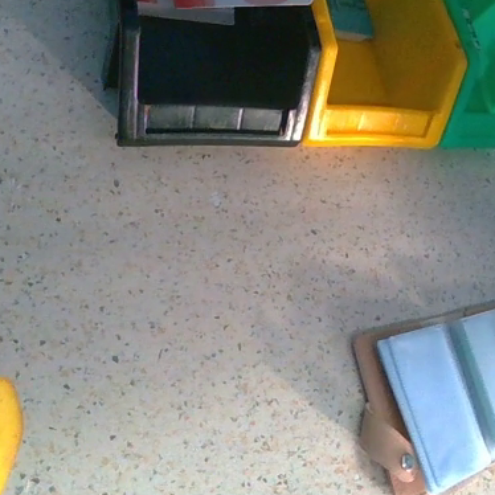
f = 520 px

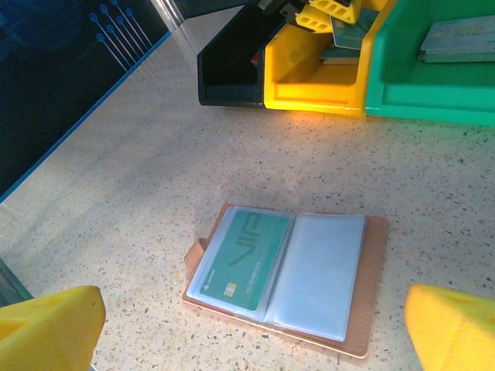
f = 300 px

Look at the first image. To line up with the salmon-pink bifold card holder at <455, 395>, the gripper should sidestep right.
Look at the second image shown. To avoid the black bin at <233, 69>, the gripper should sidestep right.
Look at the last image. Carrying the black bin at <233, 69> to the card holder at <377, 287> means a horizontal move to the right in the frame.
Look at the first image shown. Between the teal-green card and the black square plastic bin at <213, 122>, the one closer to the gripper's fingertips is the black square plastic bin.
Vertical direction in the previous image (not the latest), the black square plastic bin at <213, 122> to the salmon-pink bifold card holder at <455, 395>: down.
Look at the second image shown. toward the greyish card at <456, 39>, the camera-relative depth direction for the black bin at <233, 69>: closer
